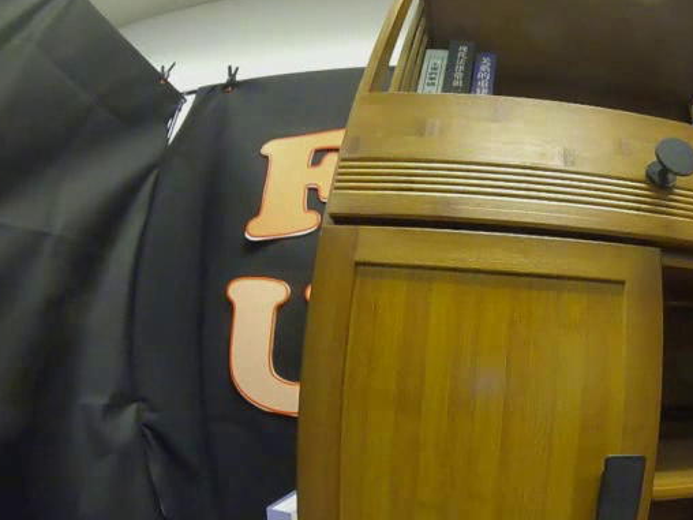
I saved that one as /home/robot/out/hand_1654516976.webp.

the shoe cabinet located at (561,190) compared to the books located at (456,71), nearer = shoe cabinet
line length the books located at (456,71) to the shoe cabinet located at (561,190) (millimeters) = 379
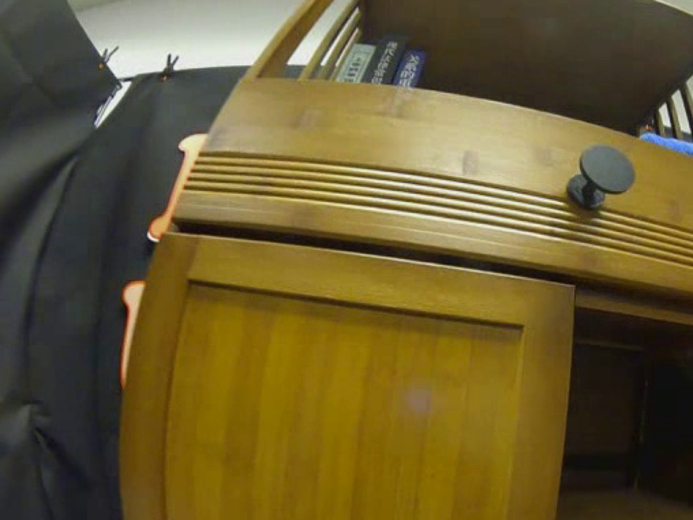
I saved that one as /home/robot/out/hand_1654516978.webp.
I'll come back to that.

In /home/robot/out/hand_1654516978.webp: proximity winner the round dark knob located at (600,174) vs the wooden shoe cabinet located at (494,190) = round dark knob
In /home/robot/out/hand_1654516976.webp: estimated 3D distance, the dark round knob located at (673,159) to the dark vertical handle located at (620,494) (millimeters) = 285
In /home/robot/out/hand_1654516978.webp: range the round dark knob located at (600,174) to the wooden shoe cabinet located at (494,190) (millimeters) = 66
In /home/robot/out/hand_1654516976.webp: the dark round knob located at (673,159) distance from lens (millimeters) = 247
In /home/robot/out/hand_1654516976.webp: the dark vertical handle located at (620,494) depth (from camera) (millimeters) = 214
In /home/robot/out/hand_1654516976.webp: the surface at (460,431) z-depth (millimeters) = 271
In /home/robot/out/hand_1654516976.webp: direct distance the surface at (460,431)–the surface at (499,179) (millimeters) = 212
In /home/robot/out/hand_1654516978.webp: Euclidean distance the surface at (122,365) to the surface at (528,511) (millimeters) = 782
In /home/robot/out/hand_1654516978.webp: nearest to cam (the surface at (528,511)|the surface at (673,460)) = surface at (528,511)
